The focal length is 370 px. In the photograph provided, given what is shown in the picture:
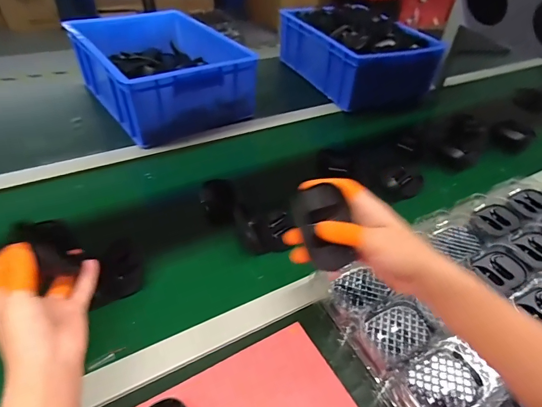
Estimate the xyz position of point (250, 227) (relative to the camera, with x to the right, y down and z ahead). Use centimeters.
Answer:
(-3.4, 4.0, 61.0)

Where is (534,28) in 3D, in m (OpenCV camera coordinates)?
(0.552, -0.368, 0.761)

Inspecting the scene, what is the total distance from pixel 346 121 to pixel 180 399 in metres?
0.805

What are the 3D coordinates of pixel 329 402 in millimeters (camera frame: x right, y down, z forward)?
(65, 223, 405)

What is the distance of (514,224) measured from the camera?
1.961 ft

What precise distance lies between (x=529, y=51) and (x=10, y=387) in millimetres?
1084

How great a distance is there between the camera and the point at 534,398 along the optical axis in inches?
12.19

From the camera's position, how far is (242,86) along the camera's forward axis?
80.6 centimetres

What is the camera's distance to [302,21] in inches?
40.64

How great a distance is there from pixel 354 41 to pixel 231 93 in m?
0.345

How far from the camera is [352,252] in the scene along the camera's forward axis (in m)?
0.356

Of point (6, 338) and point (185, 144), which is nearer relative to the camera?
point (6, 338)

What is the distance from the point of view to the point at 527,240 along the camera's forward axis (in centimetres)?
57.1

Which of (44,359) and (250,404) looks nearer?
(44,359)

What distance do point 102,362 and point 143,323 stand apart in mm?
65

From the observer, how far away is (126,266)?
534mm

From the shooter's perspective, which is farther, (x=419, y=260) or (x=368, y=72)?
(x=368, y=72)

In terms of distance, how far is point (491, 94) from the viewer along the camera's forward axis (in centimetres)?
104.8

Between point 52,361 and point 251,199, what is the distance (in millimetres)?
386

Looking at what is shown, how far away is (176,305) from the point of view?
501 millimetres

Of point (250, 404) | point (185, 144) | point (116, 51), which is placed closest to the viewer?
point (250, 404)

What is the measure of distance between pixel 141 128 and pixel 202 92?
14.3cm

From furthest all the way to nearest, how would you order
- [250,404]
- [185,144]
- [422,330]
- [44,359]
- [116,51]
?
[116,51], [185,144], [422,330], [250,404], [44,359]
